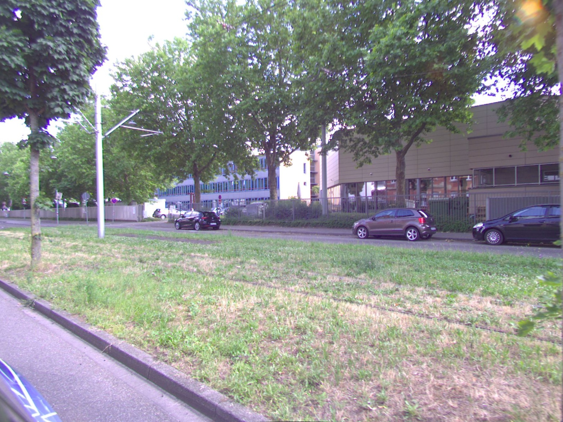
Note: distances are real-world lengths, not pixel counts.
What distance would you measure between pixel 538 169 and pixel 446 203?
20.9ft

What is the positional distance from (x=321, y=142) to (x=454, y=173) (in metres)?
9.86

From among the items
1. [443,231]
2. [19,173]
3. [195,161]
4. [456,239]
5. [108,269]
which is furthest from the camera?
[19,173]

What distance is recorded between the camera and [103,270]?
7.99 meters

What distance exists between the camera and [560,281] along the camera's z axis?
5630 millimetres

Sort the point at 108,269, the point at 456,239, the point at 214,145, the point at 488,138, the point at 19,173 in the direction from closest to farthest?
the point at 108,269 < the point at 456,239 < the point at 488,138 < the point at 214,145 < the point at 19,173

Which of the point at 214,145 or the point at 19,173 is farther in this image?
the point at 19,173

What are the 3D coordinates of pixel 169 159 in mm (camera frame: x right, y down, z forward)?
(-10845, -4871, 34736)

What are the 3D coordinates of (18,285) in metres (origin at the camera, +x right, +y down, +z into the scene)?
(-4.92, 1.36, 6.86)

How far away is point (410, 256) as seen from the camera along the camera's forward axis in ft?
29.9

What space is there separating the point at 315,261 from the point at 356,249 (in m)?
2.77

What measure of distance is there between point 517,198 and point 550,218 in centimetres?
489

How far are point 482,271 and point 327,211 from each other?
1625 cm

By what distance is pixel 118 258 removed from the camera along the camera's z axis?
10480 mm

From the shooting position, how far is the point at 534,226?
1168 cm

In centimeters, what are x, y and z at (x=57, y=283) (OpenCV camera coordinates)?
(-428, 134, 695)

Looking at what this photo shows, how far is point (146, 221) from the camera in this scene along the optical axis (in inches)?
1694

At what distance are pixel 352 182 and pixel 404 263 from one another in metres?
23.0

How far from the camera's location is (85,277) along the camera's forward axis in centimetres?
763

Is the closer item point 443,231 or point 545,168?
point 443,231

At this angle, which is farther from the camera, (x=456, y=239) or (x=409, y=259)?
(x=456, y=239)

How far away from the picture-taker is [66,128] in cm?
4165

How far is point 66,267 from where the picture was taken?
340 inches
